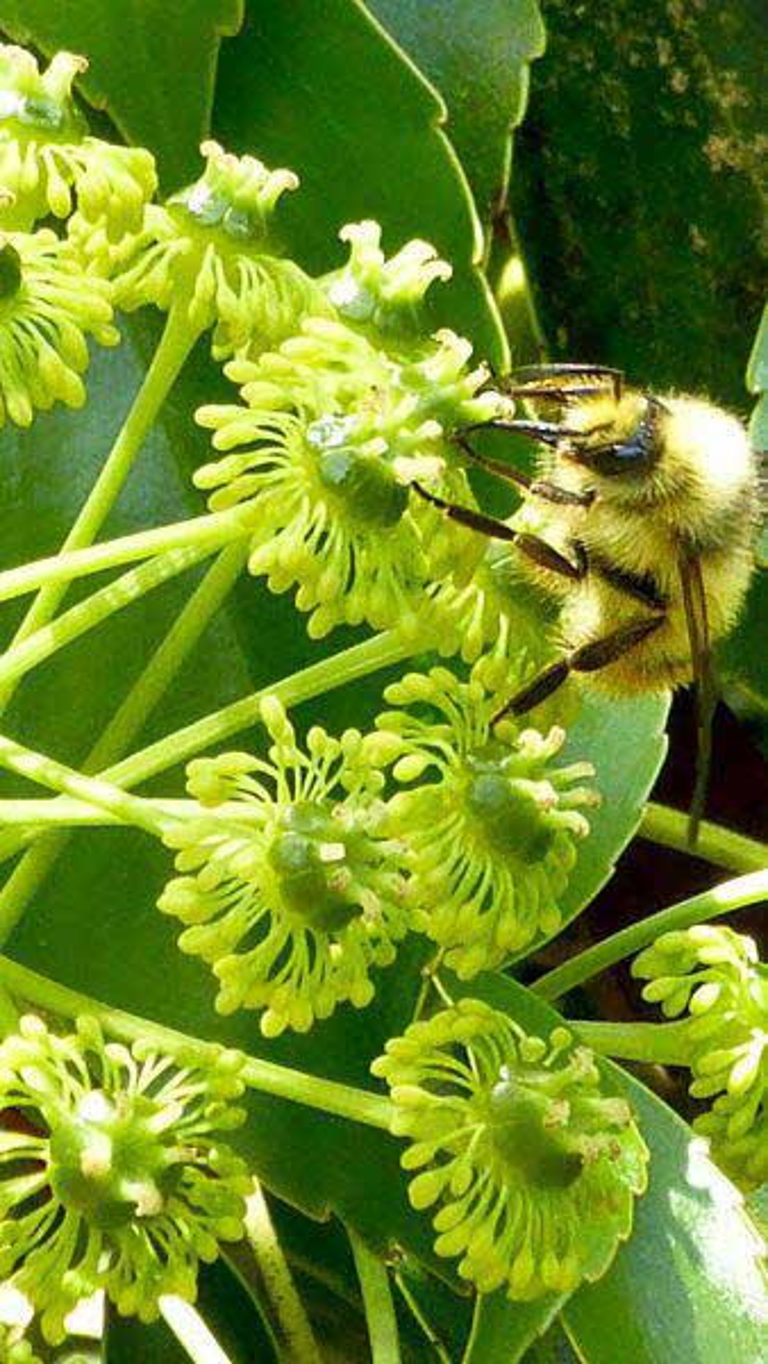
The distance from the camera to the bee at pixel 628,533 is 7 in.
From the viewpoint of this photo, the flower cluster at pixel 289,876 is 7 in away.
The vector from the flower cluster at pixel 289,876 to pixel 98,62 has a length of 2 in.
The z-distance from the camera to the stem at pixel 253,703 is 7 in.
